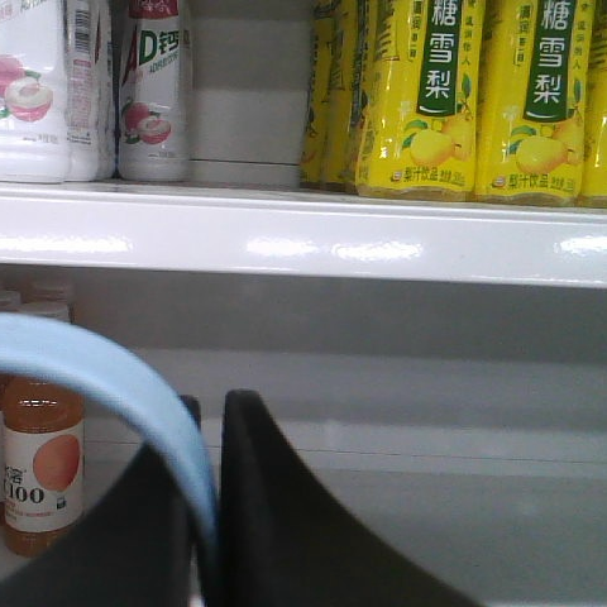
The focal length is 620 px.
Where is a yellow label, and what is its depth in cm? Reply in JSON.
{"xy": [536, 62], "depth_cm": 35.1}
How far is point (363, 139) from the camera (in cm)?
38.6
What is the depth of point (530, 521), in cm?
57.8
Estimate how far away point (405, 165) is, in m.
0.36
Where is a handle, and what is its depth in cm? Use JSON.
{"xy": [44, 348], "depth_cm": 9.7}
